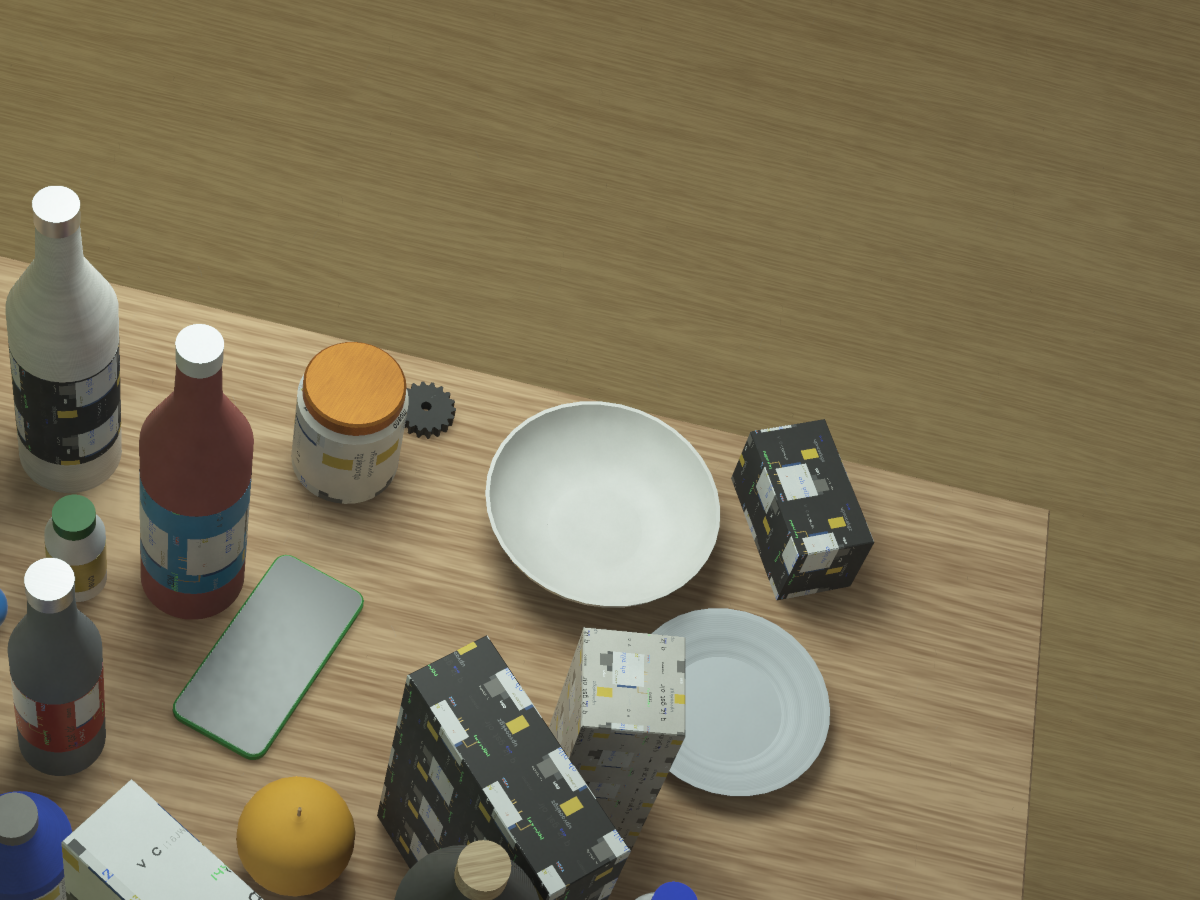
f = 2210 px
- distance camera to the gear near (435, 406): 1.74 meters.
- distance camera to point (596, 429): 1.74 meters.
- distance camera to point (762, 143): 2.89 meters.
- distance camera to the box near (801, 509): 1.68 meters.
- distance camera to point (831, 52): 3.00 meters.
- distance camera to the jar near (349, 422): 1.60 meters.
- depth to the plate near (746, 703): 1.66 meters.
